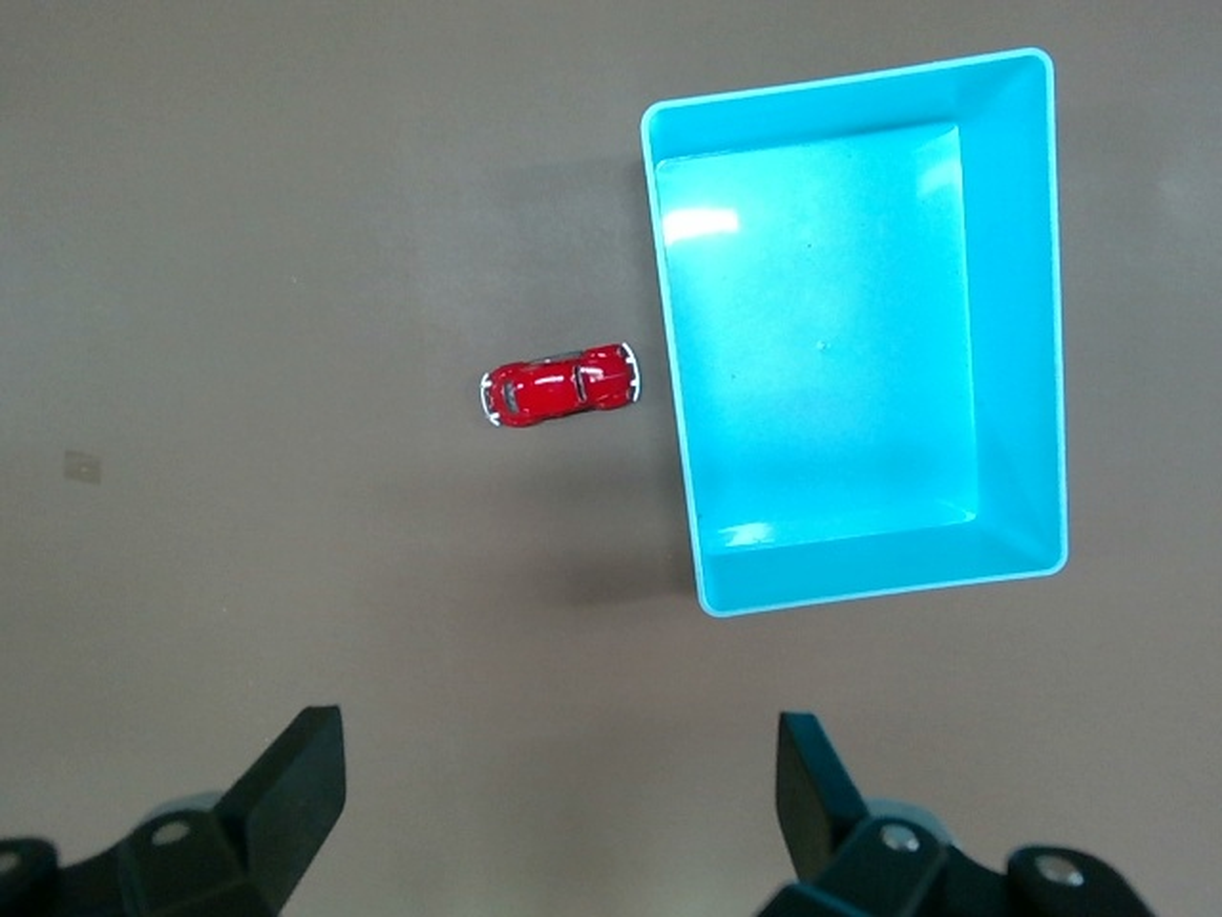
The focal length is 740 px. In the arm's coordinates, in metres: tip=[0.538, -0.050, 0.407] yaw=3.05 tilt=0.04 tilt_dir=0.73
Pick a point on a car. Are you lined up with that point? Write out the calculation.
Car: at (531, 392)
Where the gripper would land: (608, 464)
Gap right in the image ≈ -0.052 m
Gap up in the image ≈ 0.057 m
Image right, in the arm's axes = (cos(yaw), sin(yaw)) = (cos(3.05), sin(3.05)) = (-0.996, 0.091)
Image up, in the arm's axes = (-sin(yaw), cos(yaw)) = (-0.091, -0.996)
Move = gap right × image right + gap up × image up = -0.052 × (-0.996, 0.091) + 0.057 × (-0.091, -0.996) = (0.047, -0.062) m
Goal = tip + move = (0.538, -0.050) + (0.047, -0.062) = (0.585, -0.112) m
Length of the move = √(0.047² + (-0.062)²) = 0.078 m
Lined up (within 0.02 m)? 0.078 ≥ 0.02, so no
